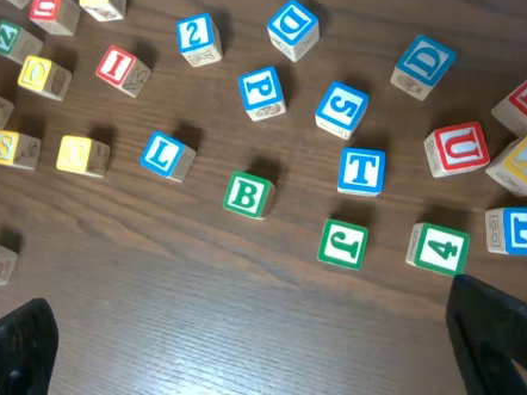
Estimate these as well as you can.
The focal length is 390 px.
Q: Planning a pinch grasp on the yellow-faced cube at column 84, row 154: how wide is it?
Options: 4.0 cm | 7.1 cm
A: 4.0 cm
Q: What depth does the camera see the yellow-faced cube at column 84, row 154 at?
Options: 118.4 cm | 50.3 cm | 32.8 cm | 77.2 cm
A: 32.8 cm
